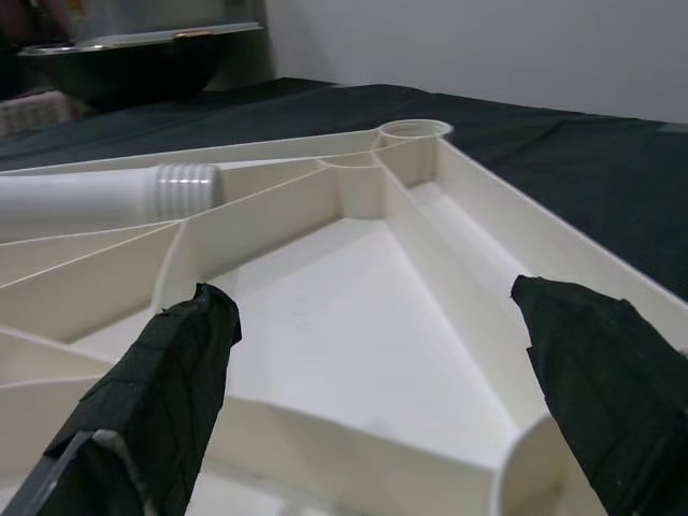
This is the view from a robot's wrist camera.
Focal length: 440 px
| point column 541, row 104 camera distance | 510 mm |
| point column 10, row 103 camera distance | 799 mm |
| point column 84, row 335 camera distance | 202 mm |
